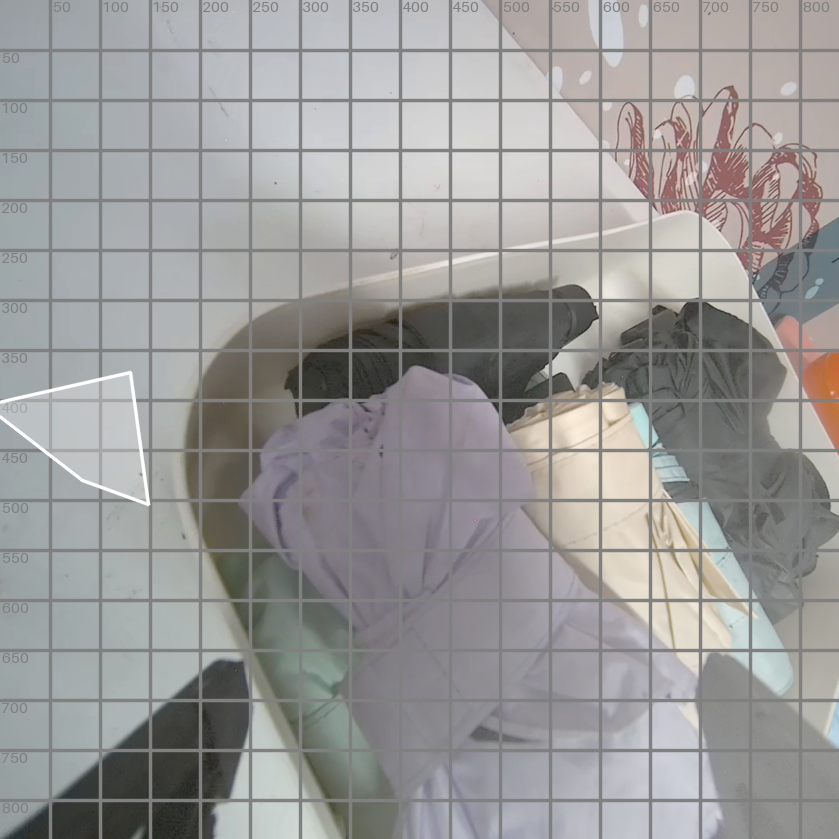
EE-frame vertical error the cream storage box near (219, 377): 1.5 in up
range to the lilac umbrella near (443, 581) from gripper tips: 1.1 in
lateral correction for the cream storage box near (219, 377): Left
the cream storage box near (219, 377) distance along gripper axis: 2.2 in
